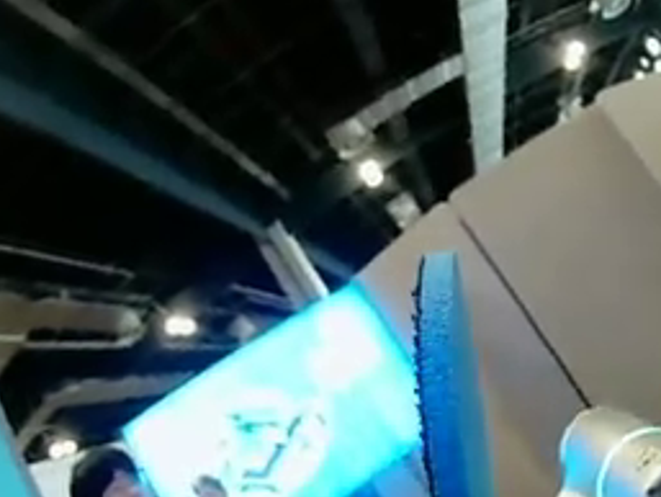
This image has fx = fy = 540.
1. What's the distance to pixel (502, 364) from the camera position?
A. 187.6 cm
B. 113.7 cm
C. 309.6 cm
A. 187.6 cm
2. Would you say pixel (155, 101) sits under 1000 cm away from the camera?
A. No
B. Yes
B. Yes
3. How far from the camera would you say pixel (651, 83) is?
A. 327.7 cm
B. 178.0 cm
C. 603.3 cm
B. 178.0 cm
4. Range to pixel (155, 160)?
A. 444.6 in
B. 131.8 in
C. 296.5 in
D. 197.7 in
D. 197.7 in
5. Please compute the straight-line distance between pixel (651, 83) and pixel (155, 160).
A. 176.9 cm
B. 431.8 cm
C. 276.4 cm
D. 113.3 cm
B. 431.8 cm
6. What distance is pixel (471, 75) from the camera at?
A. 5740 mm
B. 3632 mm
A. 5740 mm
